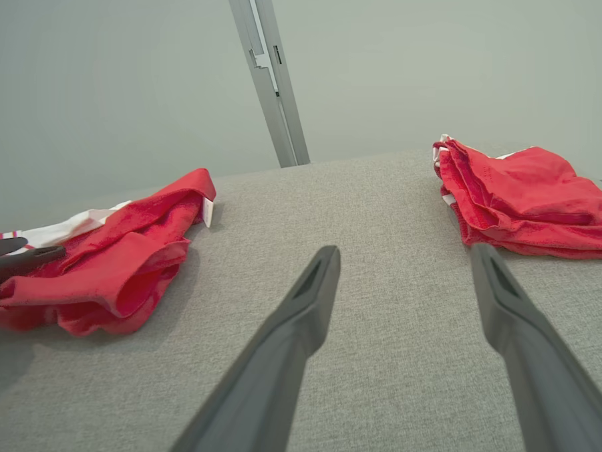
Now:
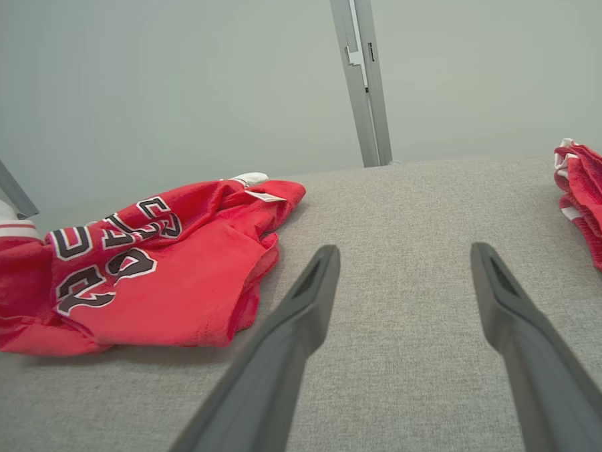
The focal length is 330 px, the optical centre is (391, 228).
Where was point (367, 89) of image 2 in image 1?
[277, 93]
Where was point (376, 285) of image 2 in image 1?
[268, 277]
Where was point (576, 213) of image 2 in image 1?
[453, 199]
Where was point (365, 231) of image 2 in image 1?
[263, 228]
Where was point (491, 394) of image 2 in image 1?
[364, 357]
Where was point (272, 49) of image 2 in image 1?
[172, 51]
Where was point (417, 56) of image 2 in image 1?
[325, 59]
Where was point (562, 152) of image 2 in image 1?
[437, 146]
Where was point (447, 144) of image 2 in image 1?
[362, 144]
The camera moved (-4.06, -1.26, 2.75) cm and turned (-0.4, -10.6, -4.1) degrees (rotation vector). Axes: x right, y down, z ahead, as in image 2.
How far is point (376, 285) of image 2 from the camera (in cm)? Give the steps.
Match in image 1: (268, 277)
Lens distortion: small
Without the rotation = (268, 277) rotated by (0.4, 10.6, 4.1) degrees = (331, 266)
Disparity in x = 331 - 376 = -45 px
Pixels from centre = 331 - 391 = -60 px
Depth = (focal length · move right - pixels from centre · move ahead) / disparity = (330 · (-4.06) - (-60) · 2.75) / (-45) = (-1339.8 - (-165)) / (-45) = -1174.8 / (-45) = 26.1 cm
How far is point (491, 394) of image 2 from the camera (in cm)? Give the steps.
Match in image 1: (364, 357)
Lens distortion: small
Without the rotation = (364, 357) rotated by (0.4, 10.6, 4.1) degrees = (416, 354)
Disparity in x = 416 - 491 = -75 px
Pixels from centre = 416 - 391 = 25 px
Depth = (focal length · move right - pixels from centre · move ahead) / disparity = (330 · (-4.06) - 25 · 2.75) / (-75) = (-1339.8 - 68.75) / (-75) = -1408.55 / (-75) = 18.8 cm
